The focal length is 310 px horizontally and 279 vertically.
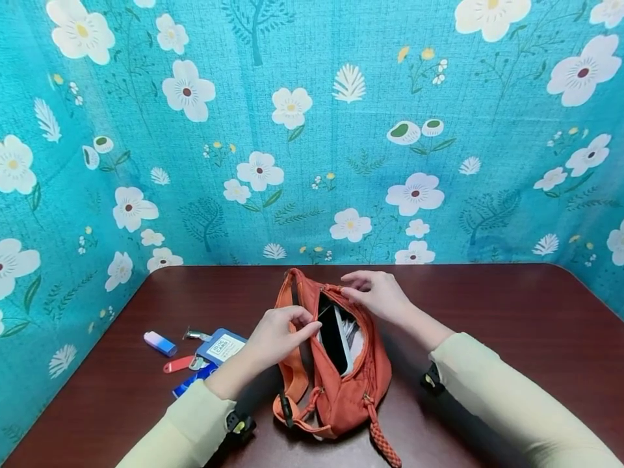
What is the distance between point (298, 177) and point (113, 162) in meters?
0.37

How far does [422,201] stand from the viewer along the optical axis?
666 mm

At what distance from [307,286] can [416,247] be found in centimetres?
32.7

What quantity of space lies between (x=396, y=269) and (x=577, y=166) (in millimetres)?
420

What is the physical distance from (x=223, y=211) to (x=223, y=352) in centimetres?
31.8

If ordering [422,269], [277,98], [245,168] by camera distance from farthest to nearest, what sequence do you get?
[422,269] → [245,168] → [277,98]

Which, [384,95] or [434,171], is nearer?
[384,95]

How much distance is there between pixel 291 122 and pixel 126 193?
39.3 cm

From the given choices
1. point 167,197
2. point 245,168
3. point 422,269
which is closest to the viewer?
point 245,168

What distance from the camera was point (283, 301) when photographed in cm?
59.9

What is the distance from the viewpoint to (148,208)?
0.68 metres

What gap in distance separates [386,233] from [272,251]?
0.27 metres

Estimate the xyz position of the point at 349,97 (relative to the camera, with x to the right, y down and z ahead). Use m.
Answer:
(0.065, -0.263, 0.534)

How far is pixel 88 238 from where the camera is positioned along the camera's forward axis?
48.8 cm

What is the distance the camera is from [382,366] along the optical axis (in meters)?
0.48

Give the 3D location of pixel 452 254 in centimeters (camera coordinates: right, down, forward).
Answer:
(34.3, 5.4, 75.5)

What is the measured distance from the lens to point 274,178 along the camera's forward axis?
606 millimetres

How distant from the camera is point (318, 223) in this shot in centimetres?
69.4

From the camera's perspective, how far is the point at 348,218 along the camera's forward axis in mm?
698

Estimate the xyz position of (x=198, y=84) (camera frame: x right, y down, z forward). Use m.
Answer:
(-0.189, -0.277, 0.509)

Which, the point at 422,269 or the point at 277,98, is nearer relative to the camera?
the point at 277,98

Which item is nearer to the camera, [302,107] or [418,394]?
[418,394]

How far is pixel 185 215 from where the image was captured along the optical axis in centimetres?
69.2
